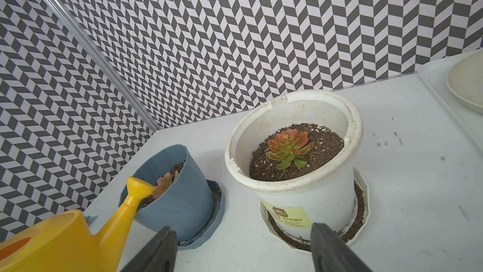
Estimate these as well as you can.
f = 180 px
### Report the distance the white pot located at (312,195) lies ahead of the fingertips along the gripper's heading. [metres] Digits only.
0.075

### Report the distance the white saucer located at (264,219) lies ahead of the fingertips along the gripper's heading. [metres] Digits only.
0.140

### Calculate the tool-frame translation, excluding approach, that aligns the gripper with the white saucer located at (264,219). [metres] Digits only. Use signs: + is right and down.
0.052, 0.173

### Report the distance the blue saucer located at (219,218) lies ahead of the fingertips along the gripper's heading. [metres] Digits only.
0.173

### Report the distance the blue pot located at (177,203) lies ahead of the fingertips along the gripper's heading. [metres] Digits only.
0.144

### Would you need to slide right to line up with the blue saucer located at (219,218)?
No.

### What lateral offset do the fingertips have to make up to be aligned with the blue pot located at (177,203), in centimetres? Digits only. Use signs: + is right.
-8.4

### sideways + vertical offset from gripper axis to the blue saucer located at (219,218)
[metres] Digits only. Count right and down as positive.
-0.022, 0.215

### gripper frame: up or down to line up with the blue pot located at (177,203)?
down

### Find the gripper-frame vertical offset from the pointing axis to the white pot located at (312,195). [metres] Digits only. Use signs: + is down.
0.055

